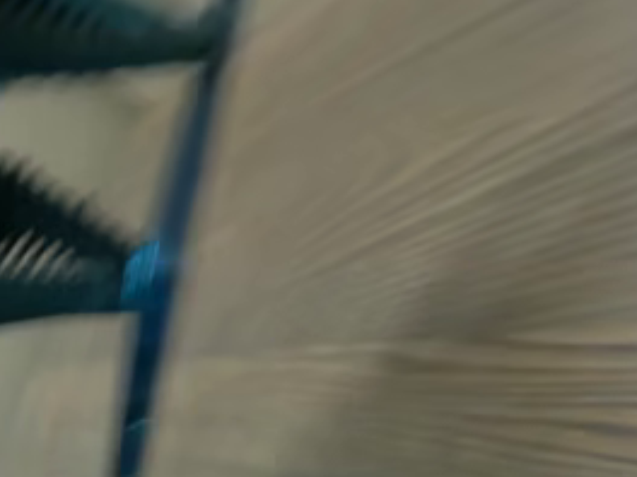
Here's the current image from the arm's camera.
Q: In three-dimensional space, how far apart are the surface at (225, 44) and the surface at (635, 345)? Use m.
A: 0.200 m
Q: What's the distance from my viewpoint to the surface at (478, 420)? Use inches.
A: 13.3 in
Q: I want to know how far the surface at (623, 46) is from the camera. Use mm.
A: 370 mm
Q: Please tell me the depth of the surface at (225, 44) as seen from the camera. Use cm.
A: 17.3 cm
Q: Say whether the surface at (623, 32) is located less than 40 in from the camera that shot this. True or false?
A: true
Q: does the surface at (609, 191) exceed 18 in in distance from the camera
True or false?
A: false
